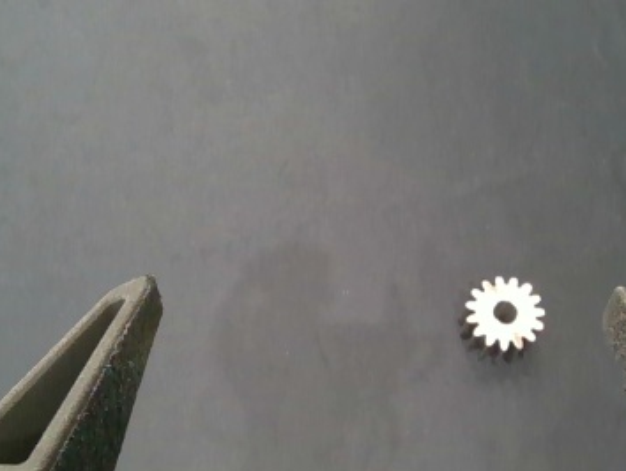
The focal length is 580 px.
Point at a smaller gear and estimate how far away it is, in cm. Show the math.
Location: (503, 324)
Edges: (470, 313), (542, 322)
Size in the image = √((542 - 470)² + (322 - 313)²) = 73 px
Actual size ≈ 4.6 cm
Distance = focal length · actual size / size in the image = 580 · 4.6 / 73 = 36.5 cm
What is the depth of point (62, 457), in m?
0.078
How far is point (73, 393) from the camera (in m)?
0.086
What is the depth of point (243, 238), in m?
0.428
